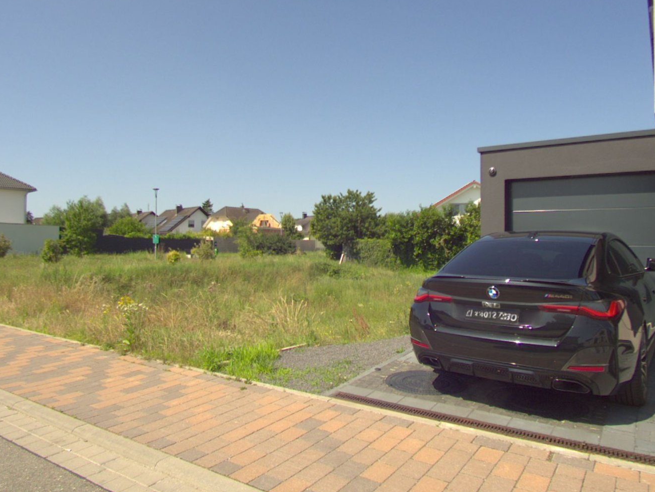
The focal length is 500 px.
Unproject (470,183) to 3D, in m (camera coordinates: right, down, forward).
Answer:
(15.11, -6.49, 53.85)

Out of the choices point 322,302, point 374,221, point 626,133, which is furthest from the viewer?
point 374,221

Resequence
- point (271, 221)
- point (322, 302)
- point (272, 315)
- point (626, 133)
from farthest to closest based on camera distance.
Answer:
1. point (271, 221)
2. point (322, 302)
3. point (272, 315)
4. point (626, 133)

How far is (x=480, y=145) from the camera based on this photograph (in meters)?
8.75

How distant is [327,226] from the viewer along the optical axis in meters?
46.0

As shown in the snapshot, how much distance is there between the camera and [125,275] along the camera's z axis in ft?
66.6

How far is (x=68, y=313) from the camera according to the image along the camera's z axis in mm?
9425

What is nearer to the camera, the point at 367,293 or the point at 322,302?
the point at 322,302

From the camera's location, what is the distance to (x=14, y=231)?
1423 inches

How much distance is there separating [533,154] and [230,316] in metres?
12.2

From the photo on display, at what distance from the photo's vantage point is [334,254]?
4831cm

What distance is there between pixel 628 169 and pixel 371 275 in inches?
1197

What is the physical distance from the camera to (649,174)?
7.71 m

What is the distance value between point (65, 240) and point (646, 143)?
3655 centimetres

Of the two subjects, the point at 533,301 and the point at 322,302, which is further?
the point at 322,302

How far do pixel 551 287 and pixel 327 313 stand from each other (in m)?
15.8

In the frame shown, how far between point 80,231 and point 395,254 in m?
25.3

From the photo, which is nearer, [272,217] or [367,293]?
[367,293]

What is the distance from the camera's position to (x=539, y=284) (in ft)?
12.9

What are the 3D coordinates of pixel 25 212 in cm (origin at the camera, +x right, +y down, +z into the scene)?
(-2654, -282, 4187)

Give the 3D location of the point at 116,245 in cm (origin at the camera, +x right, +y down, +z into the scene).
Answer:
(-1958, -6, 4505)

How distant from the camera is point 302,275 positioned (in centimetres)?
3190

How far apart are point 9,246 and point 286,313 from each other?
81.1ft
